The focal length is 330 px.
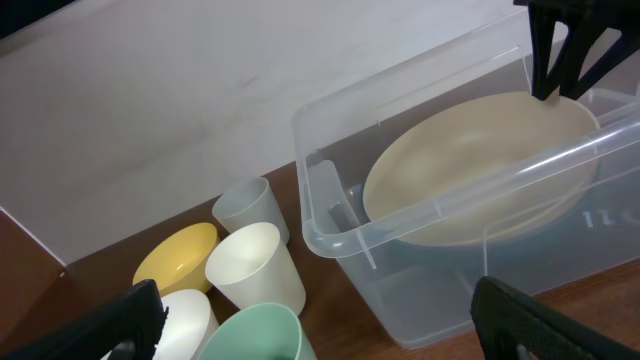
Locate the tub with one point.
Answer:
(330, 230)

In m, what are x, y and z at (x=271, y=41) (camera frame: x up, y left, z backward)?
(0.231, 0.083, -0.536)

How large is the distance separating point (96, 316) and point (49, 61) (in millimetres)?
623

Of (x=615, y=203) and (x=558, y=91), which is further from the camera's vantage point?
(x=558, y=91)

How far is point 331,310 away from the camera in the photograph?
0.984 ft

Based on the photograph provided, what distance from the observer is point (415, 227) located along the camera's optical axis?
162mm

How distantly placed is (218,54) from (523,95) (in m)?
0.45

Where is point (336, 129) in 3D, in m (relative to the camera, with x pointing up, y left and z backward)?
(0.063, -0.018, -0.398)

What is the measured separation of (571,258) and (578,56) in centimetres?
15.2

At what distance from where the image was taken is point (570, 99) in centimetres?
27.3

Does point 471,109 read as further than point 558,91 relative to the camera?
Yes

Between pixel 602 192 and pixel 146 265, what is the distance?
0.47 metres

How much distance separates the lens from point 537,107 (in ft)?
1.01

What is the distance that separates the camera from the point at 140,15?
49.8 cm

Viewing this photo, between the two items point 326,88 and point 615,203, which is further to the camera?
point 326,88

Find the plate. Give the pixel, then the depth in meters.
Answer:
(470, 159), 0.363 meters

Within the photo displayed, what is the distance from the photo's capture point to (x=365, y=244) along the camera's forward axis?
0.543 ft

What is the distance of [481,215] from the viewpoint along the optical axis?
17.6 cm

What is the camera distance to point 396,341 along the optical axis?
0.24m
